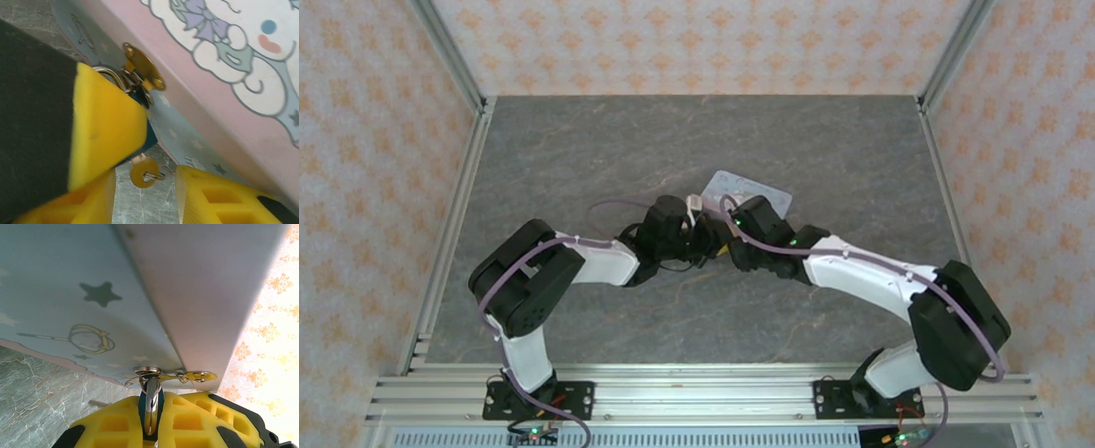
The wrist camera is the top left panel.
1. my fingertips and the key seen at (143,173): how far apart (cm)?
0.3 cm
